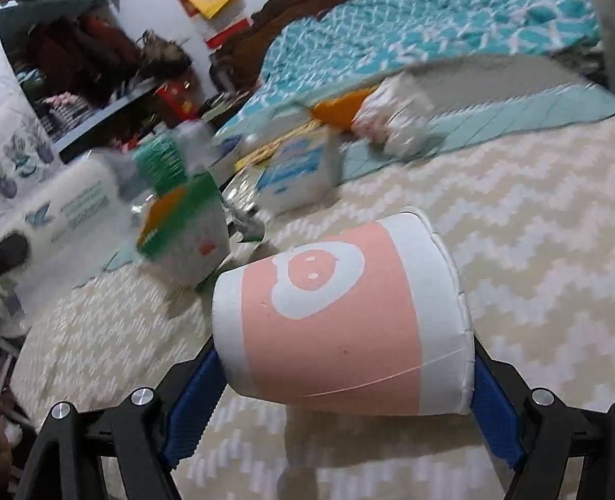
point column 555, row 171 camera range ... 16.4 cm
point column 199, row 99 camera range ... 219.9 cm
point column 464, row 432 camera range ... 9.7 cm
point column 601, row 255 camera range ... 10.9 cm
